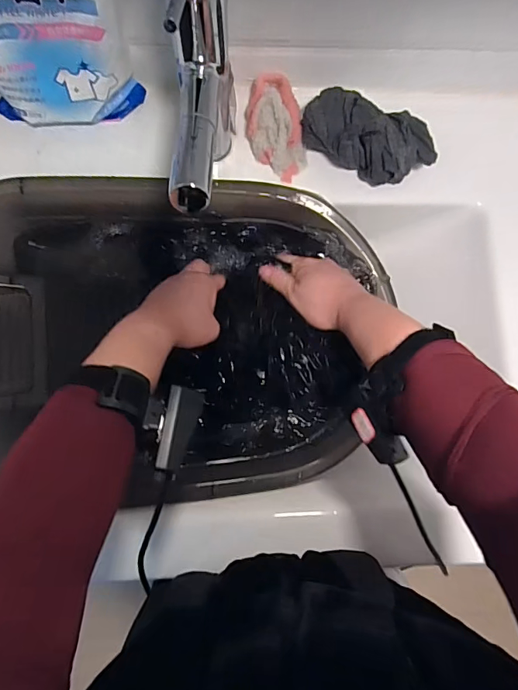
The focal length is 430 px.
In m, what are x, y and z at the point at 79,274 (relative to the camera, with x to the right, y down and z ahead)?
(-0.193, -0.075, 0.466)

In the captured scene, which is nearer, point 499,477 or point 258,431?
point 499,477

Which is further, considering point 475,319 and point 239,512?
point 475,319

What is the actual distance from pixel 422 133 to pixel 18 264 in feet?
1.515

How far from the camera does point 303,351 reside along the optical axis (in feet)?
1.412

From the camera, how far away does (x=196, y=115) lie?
330 millimetres

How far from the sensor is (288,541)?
0.412 m

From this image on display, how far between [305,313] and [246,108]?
24.8 cm

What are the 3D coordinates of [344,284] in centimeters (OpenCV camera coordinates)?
(8.3, -5.8, 42.0)

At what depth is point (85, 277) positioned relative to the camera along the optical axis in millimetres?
466

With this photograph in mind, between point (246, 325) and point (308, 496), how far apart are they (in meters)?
0.186

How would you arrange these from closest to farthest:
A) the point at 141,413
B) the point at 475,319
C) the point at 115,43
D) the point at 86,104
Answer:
the point at 141,413 < the point at 115,43 < the point at 86,104 < the point at 475,319

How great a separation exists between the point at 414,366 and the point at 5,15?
0.440 metres

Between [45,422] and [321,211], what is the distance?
13.40 inches

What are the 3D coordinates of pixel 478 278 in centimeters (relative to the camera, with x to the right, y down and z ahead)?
(25.3, -7.6, 49.9)

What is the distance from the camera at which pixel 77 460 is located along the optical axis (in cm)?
27.7

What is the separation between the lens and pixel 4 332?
1.420 feet

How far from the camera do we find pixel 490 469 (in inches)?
9.80

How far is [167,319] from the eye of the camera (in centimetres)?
36.7

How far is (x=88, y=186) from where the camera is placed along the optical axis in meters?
0.463

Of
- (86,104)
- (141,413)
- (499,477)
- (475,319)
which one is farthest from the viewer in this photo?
(475,319)

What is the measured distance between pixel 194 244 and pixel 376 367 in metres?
0.256

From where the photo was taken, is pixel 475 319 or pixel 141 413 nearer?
pixel 141 413
